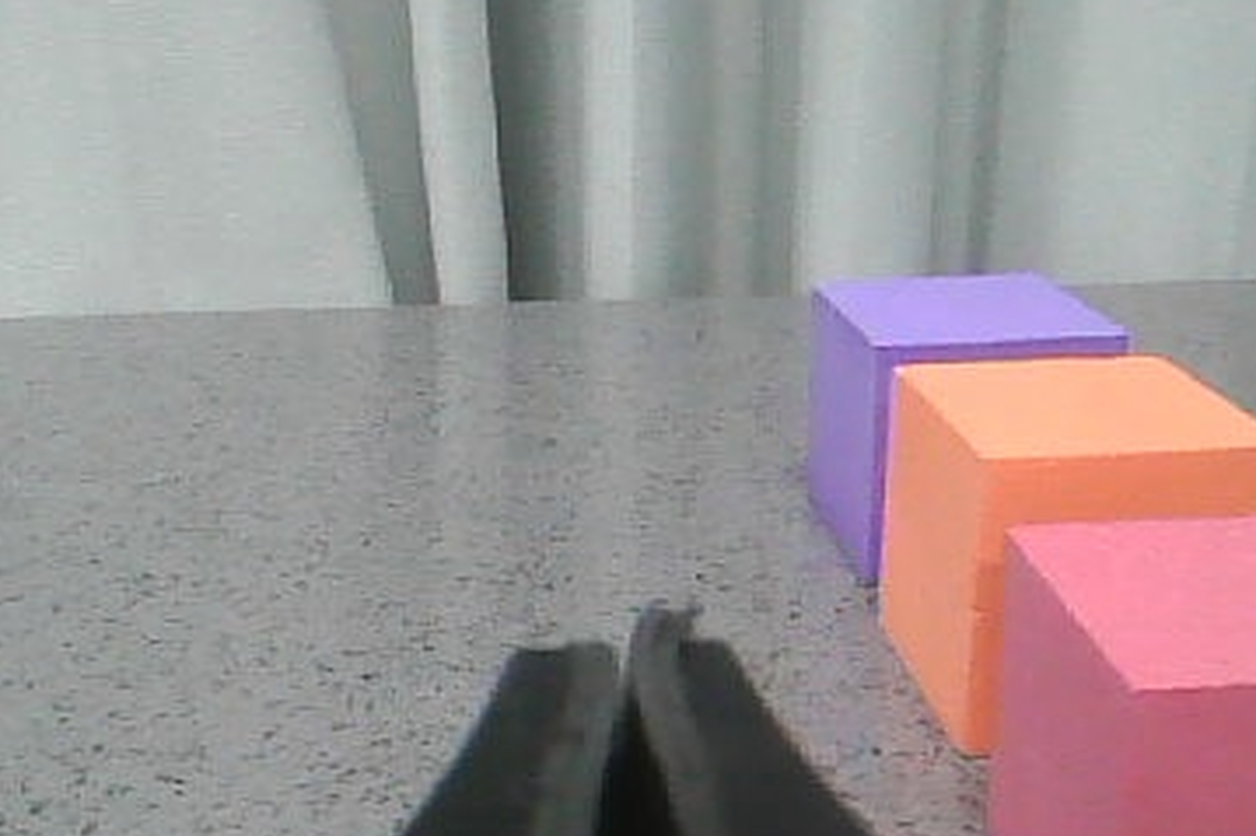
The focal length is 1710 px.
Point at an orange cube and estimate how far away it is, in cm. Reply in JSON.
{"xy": [1005, 445], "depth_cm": 31.9}
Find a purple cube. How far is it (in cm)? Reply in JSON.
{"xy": [918, 316], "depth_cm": 41.2}
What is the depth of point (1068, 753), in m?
0.260
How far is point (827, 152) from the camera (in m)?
0.656
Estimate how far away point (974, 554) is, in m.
0.318
